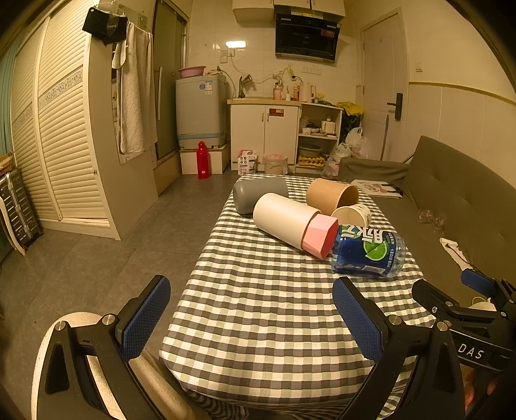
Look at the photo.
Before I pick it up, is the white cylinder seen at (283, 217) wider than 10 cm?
No.
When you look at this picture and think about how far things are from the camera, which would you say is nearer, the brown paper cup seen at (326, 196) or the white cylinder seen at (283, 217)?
white cylinder
